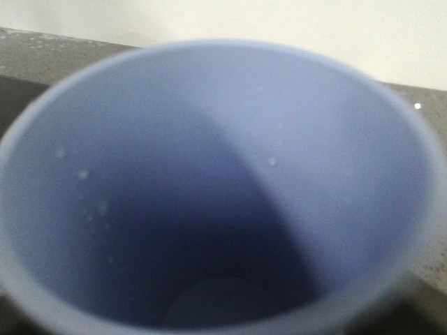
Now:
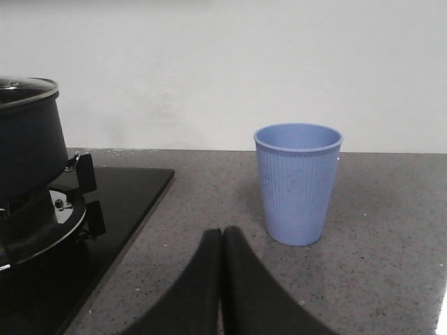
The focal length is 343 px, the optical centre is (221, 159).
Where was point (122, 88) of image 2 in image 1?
out of view
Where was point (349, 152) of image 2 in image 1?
[439, 95]
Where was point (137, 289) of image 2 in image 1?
out of view
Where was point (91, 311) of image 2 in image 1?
out of view
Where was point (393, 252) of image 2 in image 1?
out of view
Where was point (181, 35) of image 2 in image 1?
out of view
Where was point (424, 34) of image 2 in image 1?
out of view
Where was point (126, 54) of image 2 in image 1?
out of view
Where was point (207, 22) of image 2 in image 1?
out of view
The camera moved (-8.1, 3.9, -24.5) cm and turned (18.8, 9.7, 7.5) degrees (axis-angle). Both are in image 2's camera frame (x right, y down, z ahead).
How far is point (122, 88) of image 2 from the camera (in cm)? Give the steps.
Same point in image 1: out of view, so can't triangulate
Estimated depth ≈ 57.7 cm
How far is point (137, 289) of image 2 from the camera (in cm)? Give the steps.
Same point in image 1: out of view, so can't triangulate
Estimated depth ≈ 29.5 cm
